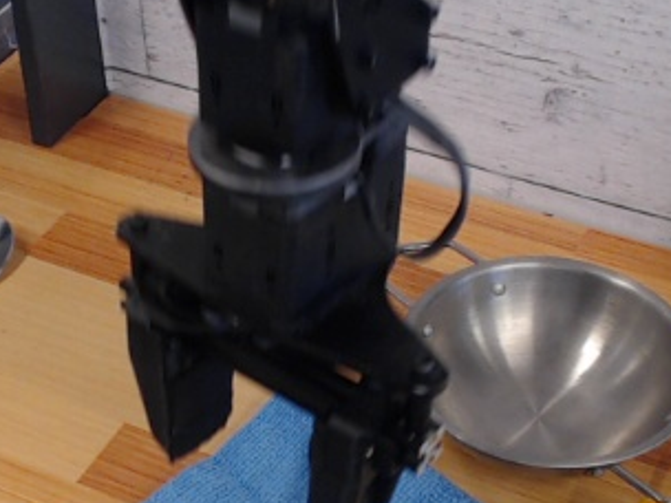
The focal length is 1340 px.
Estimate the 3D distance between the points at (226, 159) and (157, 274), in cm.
6.8
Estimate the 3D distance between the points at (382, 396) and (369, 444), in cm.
1.2
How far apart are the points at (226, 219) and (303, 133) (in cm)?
3.5
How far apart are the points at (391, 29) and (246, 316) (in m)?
0.079
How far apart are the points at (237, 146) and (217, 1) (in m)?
0.034
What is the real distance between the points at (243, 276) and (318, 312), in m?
0.021
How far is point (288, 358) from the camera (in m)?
0.344
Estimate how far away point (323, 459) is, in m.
0.333
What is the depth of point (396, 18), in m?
0.288
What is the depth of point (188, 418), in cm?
38.0
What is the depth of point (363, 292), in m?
0.336
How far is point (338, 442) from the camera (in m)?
0.325
